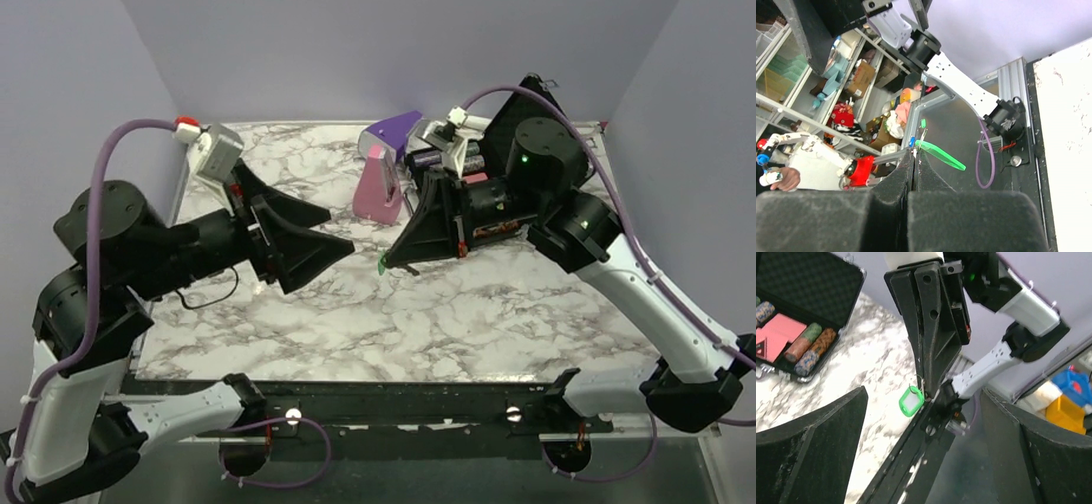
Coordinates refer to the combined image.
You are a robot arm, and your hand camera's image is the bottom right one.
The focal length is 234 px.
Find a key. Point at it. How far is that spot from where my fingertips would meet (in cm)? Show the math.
Where the fingertips would meet: at (923, 393), depth ≈ 14.9 cm
Key: at (909, 400), depth ≈ 23.4 cm
Ahead = object depth - fingertip depth = 23.4 - 14.9 = 8.5 cm
Right of the fingertips ≈ -1.7 cm
Down from the fingertips ≈ 1.7 cm
Straight-line distance = √(ahead² + right² + down²) = √(8.5² + (-1.7)² + 1.7²) = 8.8 cm
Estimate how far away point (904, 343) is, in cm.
90.4
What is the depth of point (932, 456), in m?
0.677
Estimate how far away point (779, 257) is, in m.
0.670
